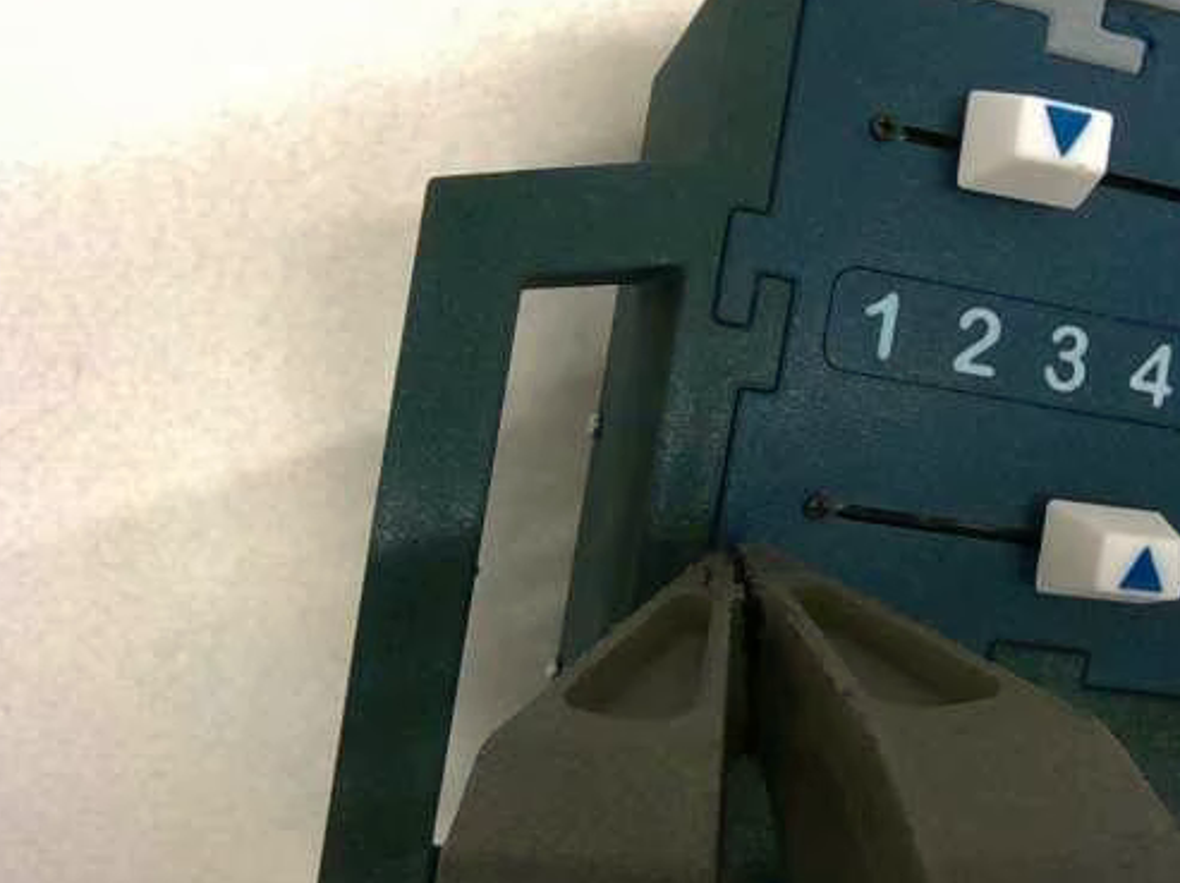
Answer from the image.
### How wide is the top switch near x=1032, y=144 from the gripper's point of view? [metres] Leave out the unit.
0.014

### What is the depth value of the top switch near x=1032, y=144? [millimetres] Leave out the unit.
143

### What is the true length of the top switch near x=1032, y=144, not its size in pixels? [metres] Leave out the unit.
0.020

